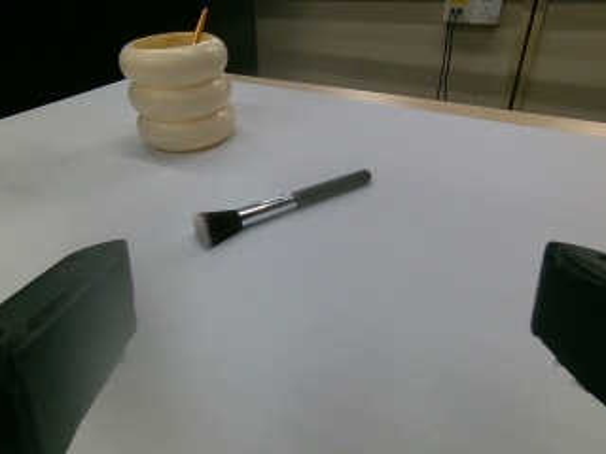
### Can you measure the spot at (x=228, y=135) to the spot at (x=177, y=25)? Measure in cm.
about 91.5 centimetres

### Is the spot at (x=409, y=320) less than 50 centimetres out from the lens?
yes

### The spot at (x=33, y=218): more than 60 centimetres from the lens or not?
no

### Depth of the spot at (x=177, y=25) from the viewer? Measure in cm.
about 115.7 centimetres

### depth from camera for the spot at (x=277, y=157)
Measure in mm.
about 392 millimetres

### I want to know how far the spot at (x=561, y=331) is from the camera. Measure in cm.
about 8.0 centimetres

